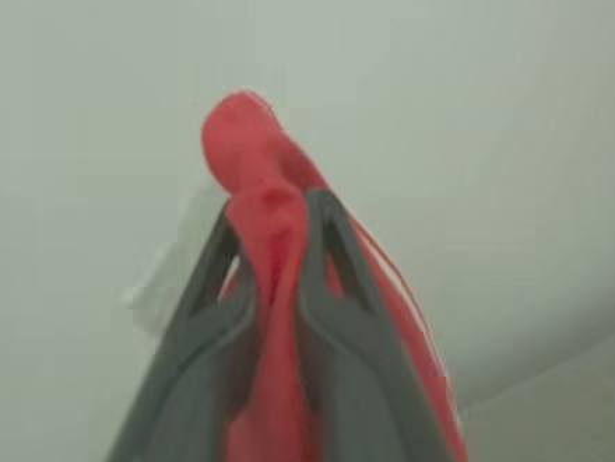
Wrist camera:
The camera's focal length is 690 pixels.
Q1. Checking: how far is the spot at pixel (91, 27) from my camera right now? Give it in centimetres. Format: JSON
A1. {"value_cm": 38.1}

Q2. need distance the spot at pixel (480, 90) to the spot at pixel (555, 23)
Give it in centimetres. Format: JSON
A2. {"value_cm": 8.5}

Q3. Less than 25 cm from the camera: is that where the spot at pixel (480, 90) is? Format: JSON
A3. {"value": false}

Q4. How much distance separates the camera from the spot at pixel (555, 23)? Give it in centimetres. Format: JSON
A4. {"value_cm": 53.7}

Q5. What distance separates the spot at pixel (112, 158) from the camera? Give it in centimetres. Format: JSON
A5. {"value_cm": 41.5}

